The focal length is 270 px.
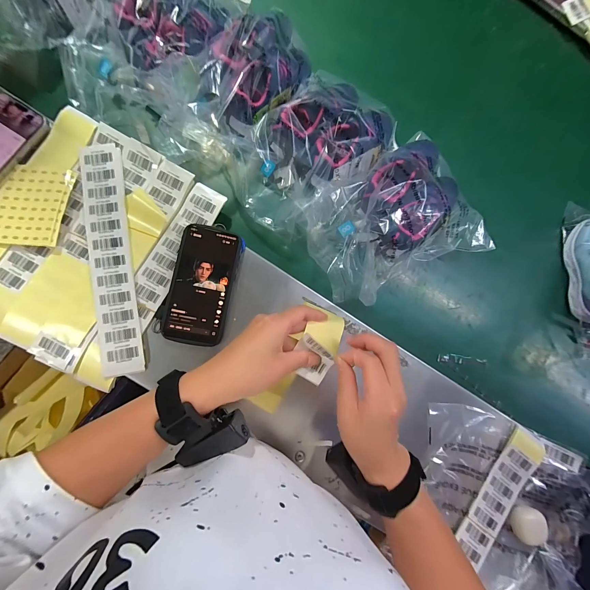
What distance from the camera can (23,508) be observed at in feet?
0.665

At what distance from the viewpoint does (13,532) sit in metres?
0.194

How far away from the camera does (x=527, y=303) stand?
49.7 cm

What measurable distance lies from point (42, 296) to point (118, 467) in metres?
0.264

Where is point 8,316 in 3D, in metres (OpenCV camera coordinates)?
(-0.372, 0.029, 0.353)

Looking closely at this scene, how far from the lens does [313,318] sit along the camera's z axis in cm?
31.9

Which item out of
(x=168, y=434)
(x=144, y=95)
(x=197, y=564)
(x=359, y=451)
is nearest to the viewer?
(x=197, y=564)

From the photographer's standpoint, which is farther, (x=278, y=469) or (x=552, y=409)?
(x=552, y=409)

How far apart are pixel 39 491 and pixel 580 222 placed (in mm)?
823

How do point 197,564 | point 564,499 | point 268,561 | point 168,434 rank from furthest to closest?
point 564,499, point 168,434, point 268,561, point 197,564

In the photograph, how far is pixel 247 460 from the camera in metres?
0.286

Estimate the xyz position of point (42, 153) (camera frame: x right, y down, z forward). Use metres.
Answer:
(-0.353, -0.197, 0.380)

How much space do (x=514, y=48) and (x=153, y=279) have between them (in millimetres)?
812

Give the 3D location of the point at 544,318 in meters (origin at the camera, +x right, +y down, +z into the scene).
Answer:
(0.453, 0.043, 0.494)

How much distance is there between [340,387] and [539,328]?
445 millimetres

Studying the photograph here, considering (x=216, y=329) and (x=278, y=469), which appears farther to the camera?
(x=216, y=329)

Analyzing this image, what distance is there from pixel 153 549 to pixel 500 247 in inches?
24.66

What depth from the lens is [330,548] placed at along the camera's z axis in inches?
8.40

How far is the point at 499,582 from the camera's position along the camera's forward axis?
0.392 m

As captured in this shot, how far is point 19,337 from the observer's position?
353 millimetres

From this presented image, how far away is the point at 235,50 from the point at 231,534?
1.816ft

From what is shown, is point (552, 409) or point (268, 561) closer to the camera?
point (268, 561)

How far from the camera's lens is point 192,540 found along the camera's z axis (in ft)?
0.577
